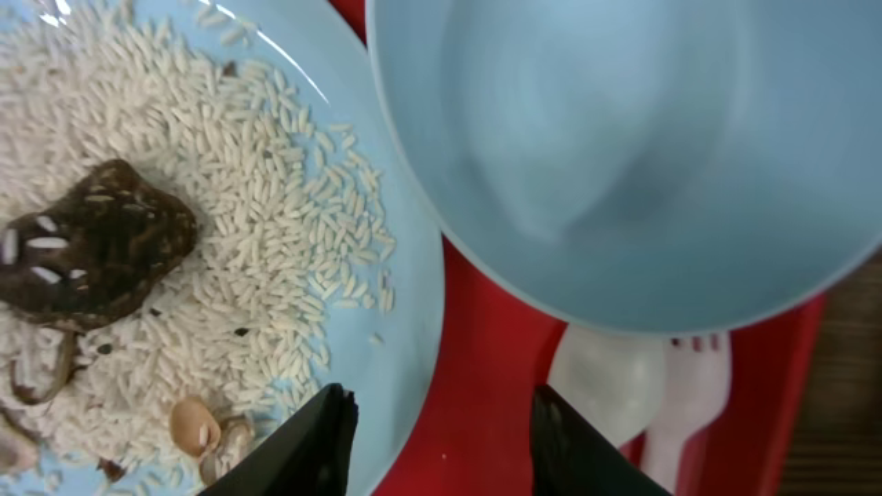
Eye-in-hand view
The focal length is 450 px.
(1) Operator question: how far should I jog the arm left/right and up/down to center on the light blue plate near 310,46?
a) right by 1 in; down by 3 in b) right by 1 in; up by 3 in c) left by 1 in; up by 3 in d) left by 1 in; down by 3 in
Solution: c
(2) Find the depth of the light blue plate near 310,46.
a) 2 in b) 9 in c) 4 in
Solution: c
